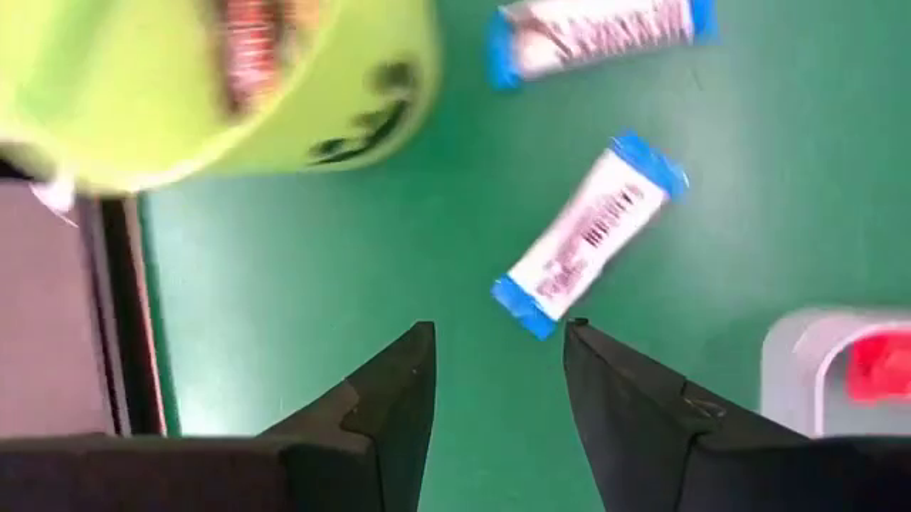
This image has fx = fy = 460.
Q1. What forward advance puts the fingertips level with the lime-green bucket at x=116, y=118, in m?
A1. 0.079

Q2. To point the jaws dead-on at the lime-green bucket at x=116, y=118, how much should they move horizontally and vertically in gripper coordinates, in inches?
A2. 5.4 left, then 1.9 up

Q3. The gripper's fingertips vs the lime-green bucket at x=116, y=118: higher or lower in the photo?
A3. lower

